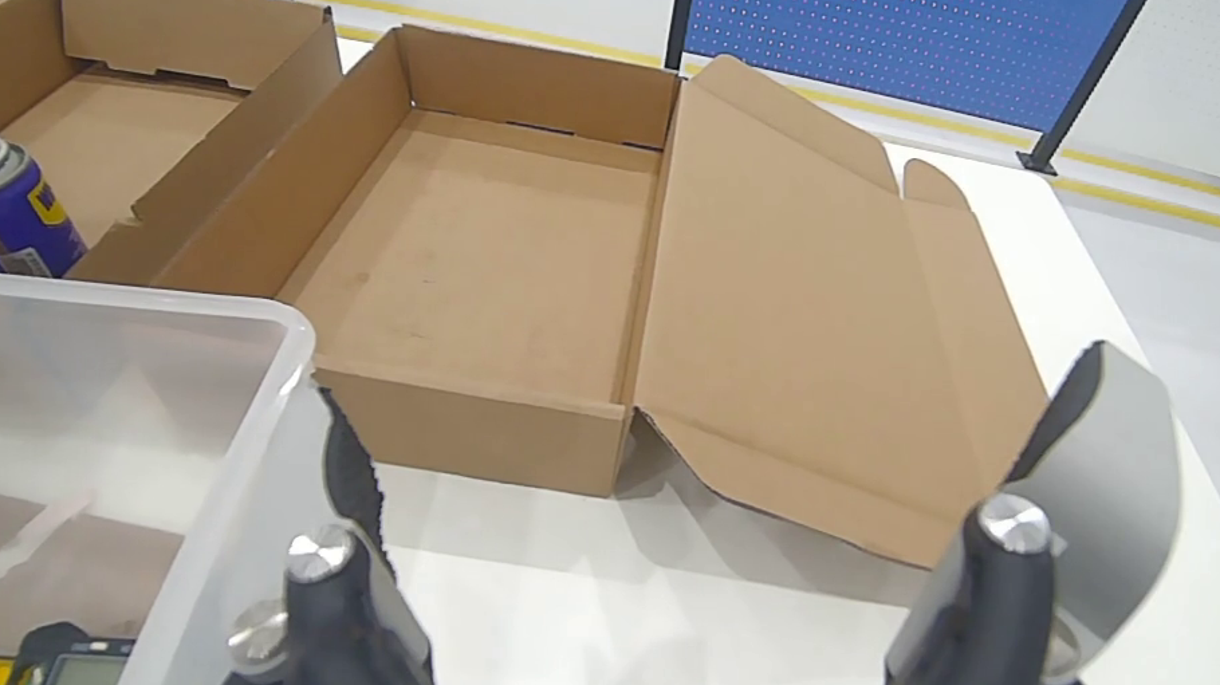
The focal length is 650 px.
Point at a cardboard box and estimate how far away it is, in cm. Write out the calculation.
Position in the image: (522, 248)
Edge pixels: (229, 197), (1027, 350)
Apparent size = sqrt((1027 - 229)**2 + (350 - 197)**2) = 813 px
Physical size ~ 48.2 cm
Depth = focal length * physical size / apparent size = 650 * 48.2 / 813 = 38.5 cm
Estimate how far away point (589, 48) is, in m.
2.390
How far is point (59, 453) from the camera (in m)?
0.275
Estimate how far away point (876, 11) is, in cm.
216.8
